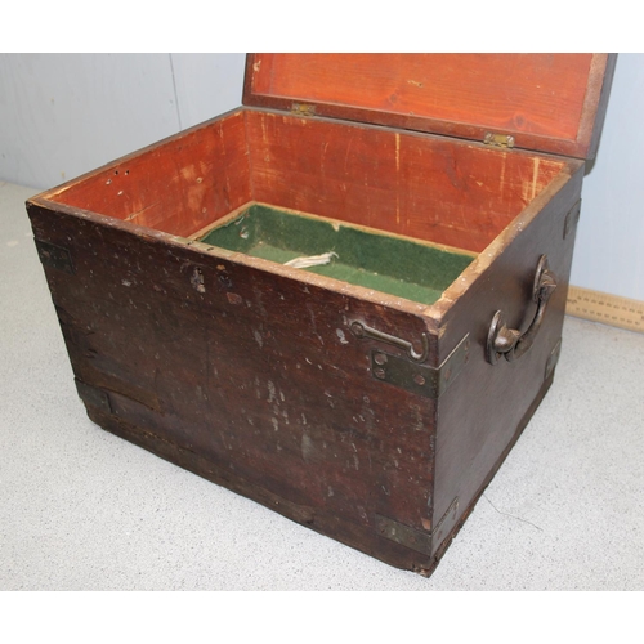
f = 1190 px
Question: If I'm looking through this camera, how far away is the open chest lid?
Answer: About 1.22 meters.

